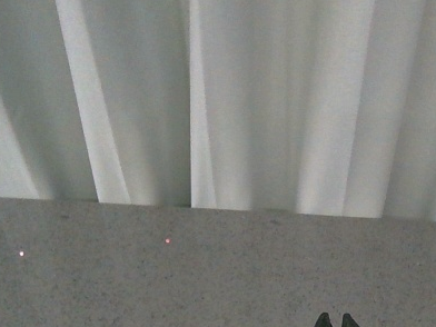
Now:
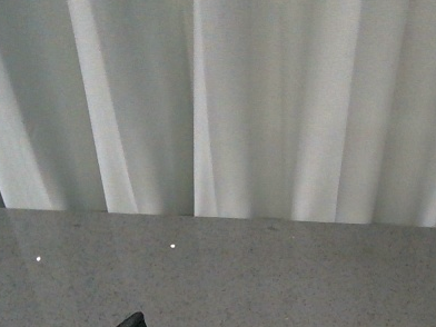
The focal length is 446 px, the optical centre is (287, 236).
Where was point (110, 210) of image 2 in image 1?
[101, 200]
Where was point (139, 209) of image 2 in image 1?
[132, 199]
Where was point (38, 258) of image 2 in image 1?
[21, 253]
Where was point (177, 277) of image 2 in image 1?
[171, 276]
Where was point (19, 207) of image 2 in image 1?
[3, 195]
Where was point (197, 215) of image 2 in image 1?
[194, 206]
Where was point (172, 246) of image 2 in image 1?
[167, 241]
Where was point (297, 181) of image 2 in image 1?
[302, 172]
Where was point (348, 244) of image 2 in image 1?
[357, 240]
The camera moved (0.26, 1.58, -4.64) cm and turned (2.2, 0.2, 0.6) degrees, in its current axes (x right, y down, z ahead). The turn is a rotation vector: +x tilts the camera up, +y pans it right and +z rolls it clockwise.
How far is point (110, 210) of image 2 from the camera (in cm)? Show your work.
Same point in image 1: (101, 200)
Lens distortion: small
With the camera's turn undone = (101, 200) rotated by (-2.2, -0.2, -0.6) degrees = (99, 219)
Shift in x = 99 − 110 = -11 px
Pixels from centre = 99 − 287 = -188 px
Depth = (focal length × move right − pixels from centre × move ahead) ÷ shift = (446 × 0.26 − (-188) × (-4.64)) ÷ (-11) = (115.96 − 872.32) ÷ (-11) = -756.36 ÷ (-11) = 68.8 cm
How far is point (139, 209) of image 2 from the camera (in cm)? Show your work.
Same point in image 1: (132, 199)
Lens distortion: small
With the camera's turn undone = (132, 199) rotated by (-2.2, -0.2, -0.6) degrees = (130, 218)
Shift in x = 130 − 139 = -9 px, too small to triangulate
Depth by eye ≈ 67.4 cm
